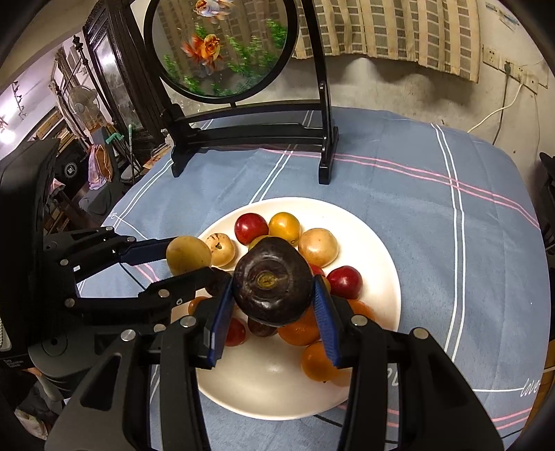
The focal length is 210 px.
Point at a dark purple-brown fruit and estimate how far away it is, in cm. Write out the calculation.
Position in the image: (272, 276)
Opposite edges: (245, 254), (301, 315)
Size in pixels = √((301 - 245)² + (315 - 254)²) = 83 px
Physical size ≈ 4.4 cm
Depth = focal length × physical size / size in pixels = 210 × 4.4 / 83 = 11.1 cm
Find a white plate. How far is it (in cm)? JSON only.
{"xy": [259, 379], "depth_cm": 17.6}
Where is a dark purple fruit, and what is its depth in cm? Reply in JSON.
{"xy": [259, 329], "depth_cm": 19.4}
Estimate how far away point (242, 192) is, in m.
0.354
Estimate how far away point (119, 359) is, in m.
0.049
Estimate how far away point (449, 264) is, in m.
0.188
